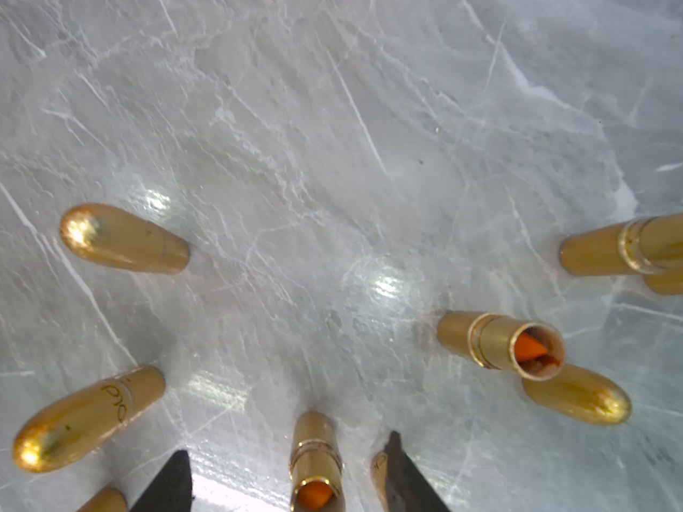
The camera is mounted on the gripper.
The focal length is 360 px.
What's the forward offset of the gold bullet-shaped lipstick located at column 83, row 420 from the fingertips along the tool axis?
1.8 cm.

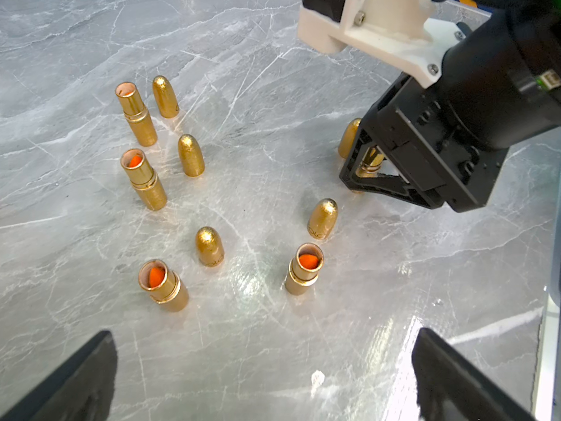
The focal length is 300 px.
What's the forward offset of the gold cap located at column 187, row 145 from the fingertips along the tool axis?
16.5 cm.

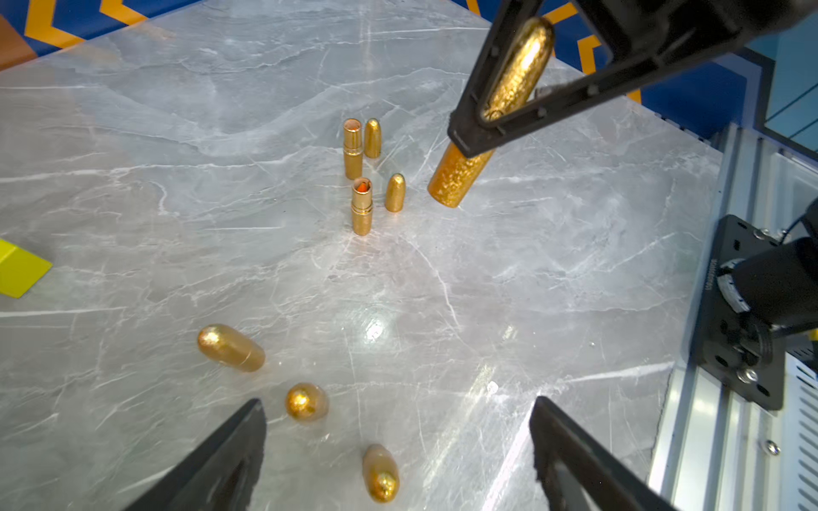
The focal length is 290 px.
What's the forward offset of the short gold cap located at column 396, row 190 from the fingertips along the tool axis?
20.2 cm.

